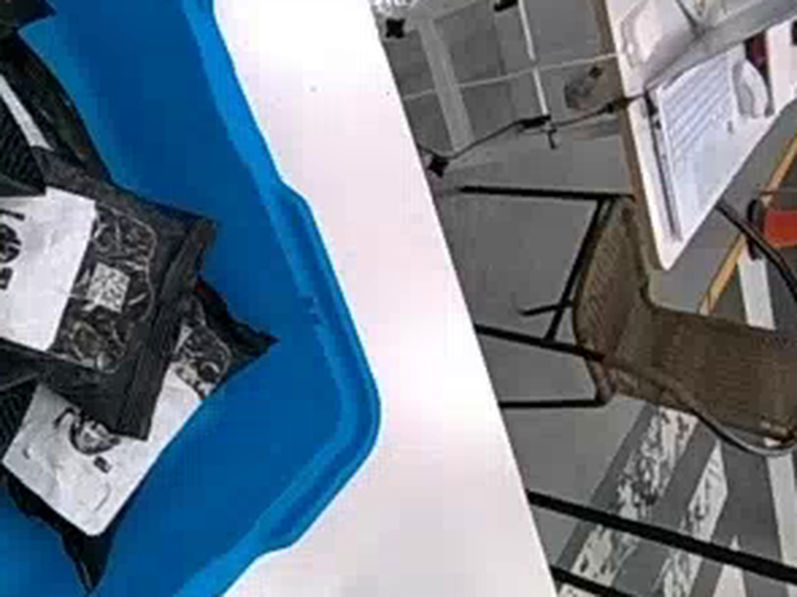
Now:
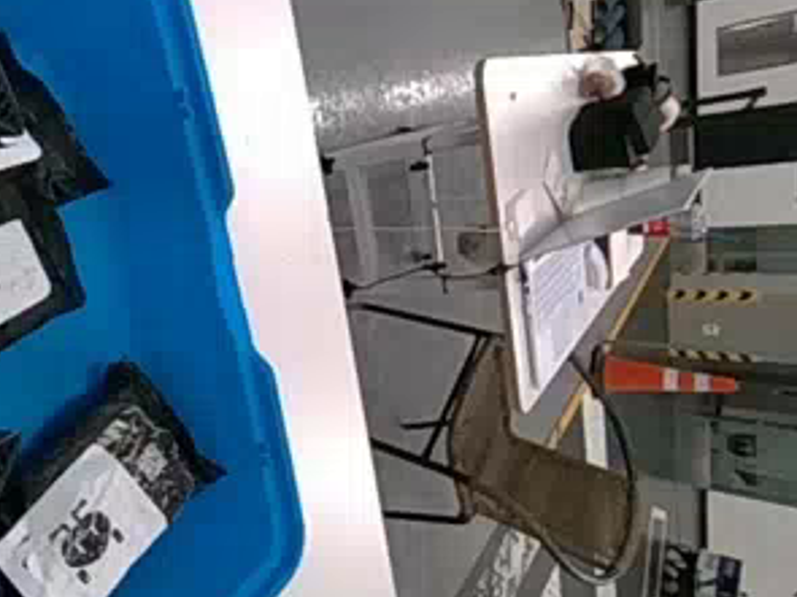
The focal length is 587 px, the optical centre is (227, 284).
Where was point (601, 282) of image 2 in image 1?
[758, 107]
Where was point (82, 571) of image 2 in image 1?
[99, 458]
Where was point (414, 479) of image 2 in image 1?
[537, 364]
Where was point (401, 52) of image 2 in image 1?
out of view
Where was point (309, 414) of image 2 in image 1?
[385, 277]
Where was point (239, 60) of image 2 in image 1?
out of view
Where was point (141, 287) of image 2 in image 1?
[133, 128]
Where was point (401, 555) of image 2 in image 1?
[528, 446]
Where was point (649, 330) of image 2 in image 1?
out of view
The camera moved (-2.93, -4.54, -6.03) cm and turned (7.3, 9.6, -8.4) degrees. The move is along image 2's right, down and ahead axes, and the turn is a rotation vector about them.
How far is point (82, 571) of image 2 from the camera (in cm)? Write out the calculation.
Match in image 1: (99, 458)
Lens distortion: small
With the camera's turn undone = (99, 458) rotated by (-7.3, -9.6, 8.4) degrees = (-51, 525)
Shift in x = -51 - 82 = -133 px
Pixels from centre = -51 - 227 = -278 px
Depth = (focal length * move right - pixels from centre * move ahead) / shift = (587 * (-2.93) - (-278) * (-6.03)) / (-133) = (-1719.91 - 1676.34) / (-133) = -3396.25 / (-133) = 25.5 cm
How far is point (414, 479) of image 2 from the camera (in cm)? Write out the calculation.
Match in image 1: (537, 364)
Lens distortion: small
With the camera's turn undone = (537, 364) rotated by (-7.3, -9.6, 8.4) degrees = (408, 470)
Shift in y = 470 - 479 = -9 px, too small to triangulate
Depth ~ 227.7 cm
